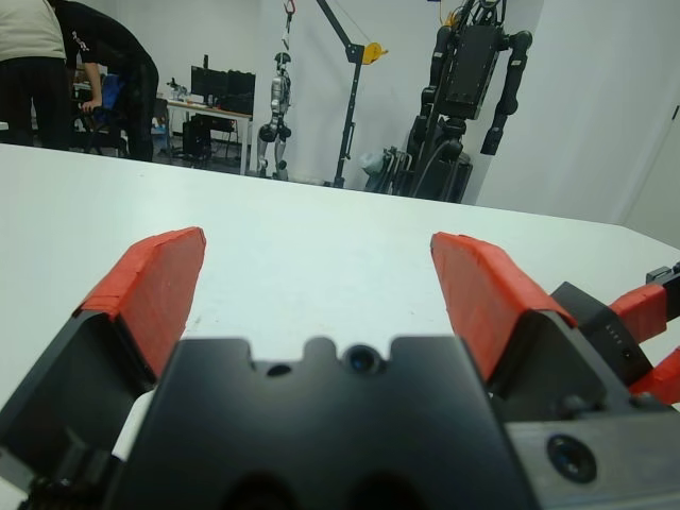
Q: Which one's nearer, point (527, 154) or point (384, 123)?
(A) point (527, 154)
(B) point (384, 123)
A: (A)
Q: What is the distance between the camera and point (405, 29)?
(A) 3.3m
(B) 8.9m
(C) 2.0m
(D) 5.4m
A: (C)
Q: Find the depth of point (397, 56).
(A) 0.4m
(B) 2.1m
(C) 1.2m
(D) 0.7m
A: (B)
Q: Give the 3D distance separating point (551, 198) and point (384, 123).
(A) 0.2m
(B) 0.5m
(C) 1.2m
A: (C)
